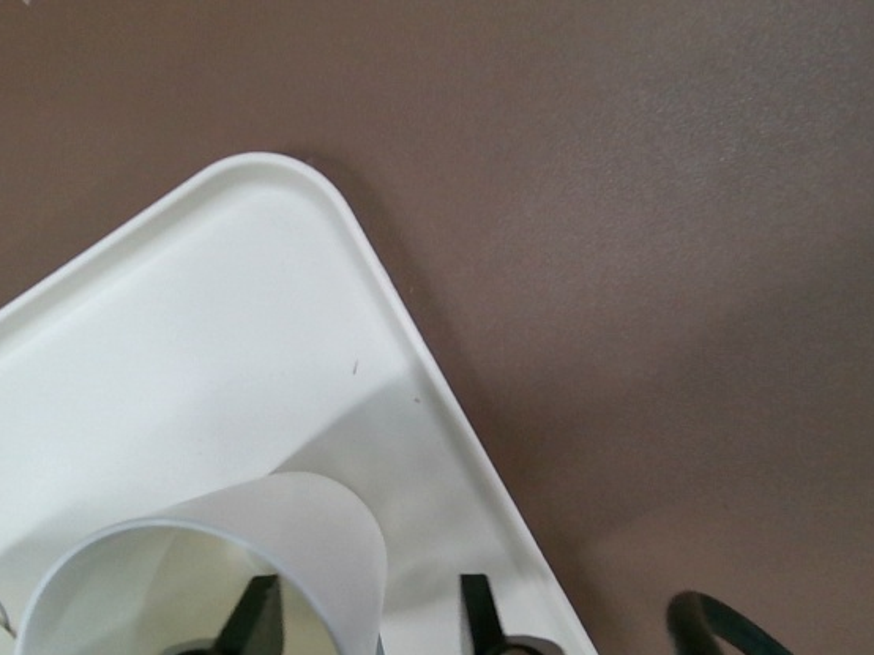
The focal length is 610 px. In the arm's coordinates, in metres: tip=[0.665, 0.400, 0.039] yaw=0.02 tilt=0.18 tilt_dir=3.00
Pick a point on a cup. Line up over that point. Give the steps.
Cup: at (319, 529)
Where the gripper would land: (367, 603)
Offset right in the image ≈ -0.010 m
Offset up in the image ≈ 0.022 m
Image right, in the arm's axes = (cos(yaw), sin(yaw)) = (cos(0.02), sin(0.02)) = (1.000, 0.020)
Image up, in the arm's axes = (-sin(yaw), cos(yaw)) = (-0.020, 1.000)
Move = offset right * image right + offset up * image up = -0.010 * (1.000, 0.020) + 0.022 * (-0.020, 1.000) = (-0.010, 0.022) m
Goal = tip + move = (0.665, 0.400) + (-0.010, 0.022) = (0.655, 0.422) m
Distance to move = sqrt((-0.010)^2 + 0.022^2) = 0.024 m
Already lined up (within 0.02 m)? 0.024 >= 0.02, so no
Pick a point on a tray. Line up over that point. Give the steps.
Tray: at (183, 316)
Where the gripper would land: (367, 603)
Offset right in the image ≈ -0.070 m
Offset up in the image ≈ 0.078 m
Image right, in the arm's axes = (cos(yaw), sin(yaw)) = (cos(0.02), sin(0.02)) = (1.000, 0.020)
Image up, in the arm's axes = (-sin(yaw), cos(yaw)) = (-0.020, 1.000)
Move = offset right * image right + offset up * image up = -0.070 * (1.000, 0.020) + 0.078 * (-0.020, 1.000) = (-0.072, 0.077) m
Goal = tip + move = (0.665, 0.400) + (-0.072, 0.077) = (0.593, 0.477) m
Distance to move = sqrt((-0.072)^2 + 0.077^2) = 0.105 m
Already lined up (within 0.02 m)? 0.105 >= 0.02, so no
